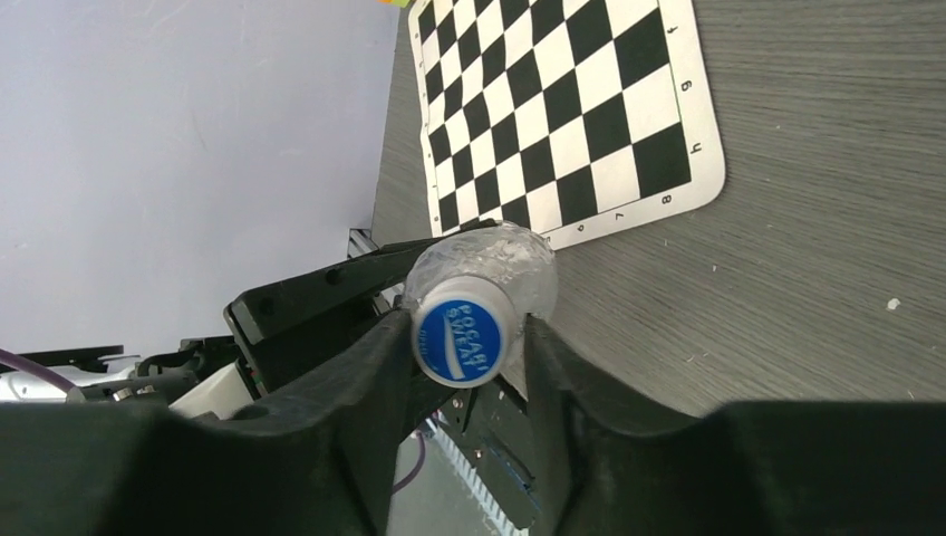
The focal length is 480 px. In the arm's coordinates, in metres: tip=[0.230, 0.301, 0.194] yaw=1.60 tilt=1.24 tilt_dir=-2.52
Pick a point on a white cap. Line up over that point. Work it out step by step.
White cap: pixel (467, 341)
Going straight down, the gripper lands at: (769, 306)
Offset right in the image ≈ 0.011 m, after correcting for the viewing angle (in raw pixels, the point is left of the landing spot)
Offset up in the image ≈ -0.003 m
Image right, in the arm's axes = (cos(yaw), sin(yaw)) = (cos(1.60), sin(1.60)) = (-0.029, 1.000)
Image up, in the arm's axes = (-sin(yaw), cos(yaw)) = (-1.000, -0.029)
Move = offset right · image right + offset up · image up = 0.011 · (-0.029, 1.000) + (-0.003) · (-1.000, -0.029) = (0.003, 0.011) m
Target = tip + move = (0.230, 0.301) + (0.003, 0.011) = (0.233, 0.312) m
Length of the move = √(0.003² + 0.011²) = 0.011 m
Lined up already (within 0.02 m)? 0.011 < 0.02, so yes
